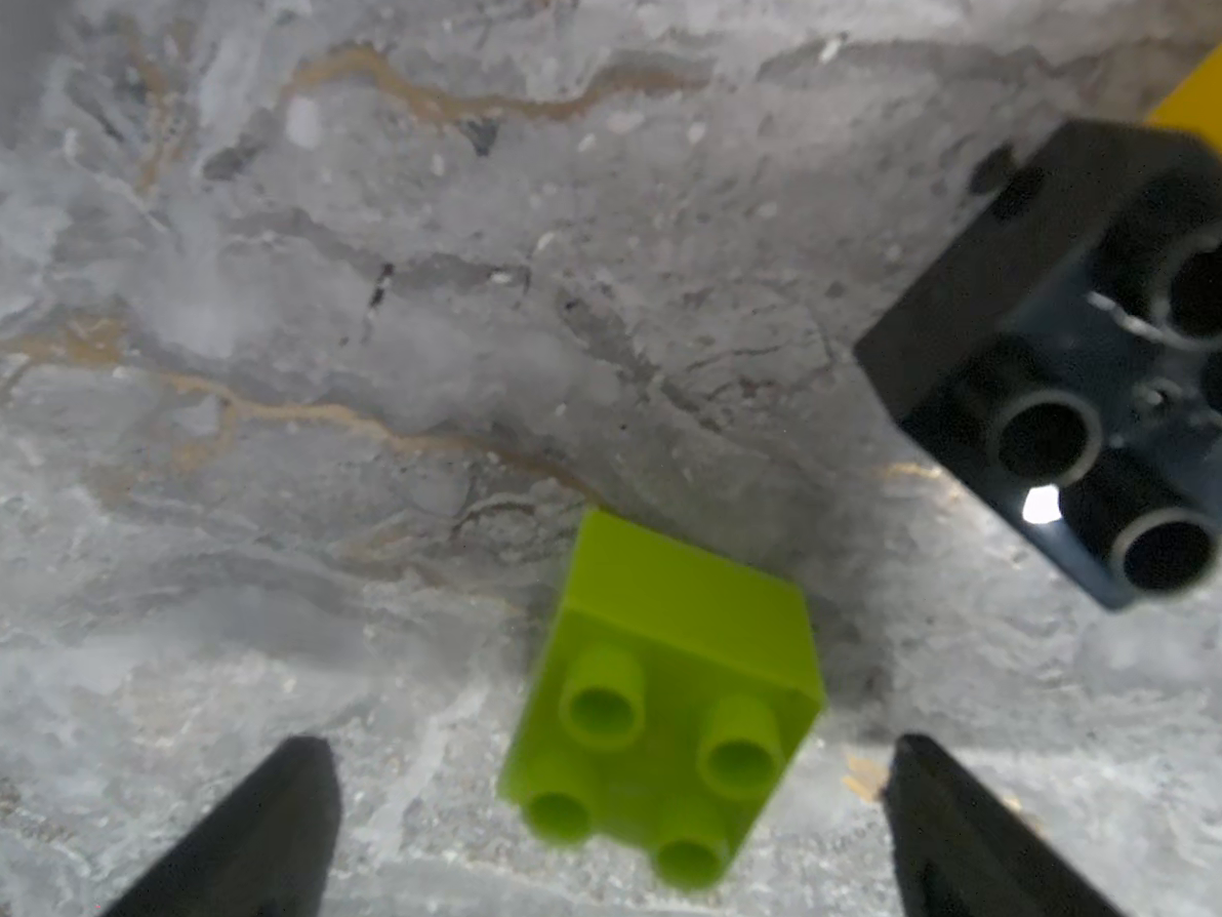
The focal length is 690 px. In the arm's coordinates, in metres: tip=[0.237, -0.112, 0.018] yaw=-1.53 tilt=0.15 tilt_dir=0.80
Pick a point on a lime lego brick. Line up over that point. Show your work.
Lime lego brick: at (676, 696)
Where the gripper would land: (612, 786)
Error right in the image ≈ 0.008 m
Error up in the image ≈ 0.024 m
Image right, in the arm's axes = (cos(yaw), sin(yaw)) = (cos(-1.53), sin(-1.53)) = (0.041, -0.999)
Image up, in the arm's axes = (-sin(yaw), cos(yaw)) = (0.999, 0.041)
Move = error right · image right + error up · image up = 0.008 · (0.041, -0.999) + 0.024 · (0.999, 0.041) = (0.024, -0.007) m
Target = tip + move = (0.237, -0.112) + (0.024, -0.007) = (0.261, -0.119) m
Distance to move = √(0.024² + (-0.007)²) = 0.025 m
Lined up before moving (within 0.02 m)? 0.025 ≥ 0.02, so no
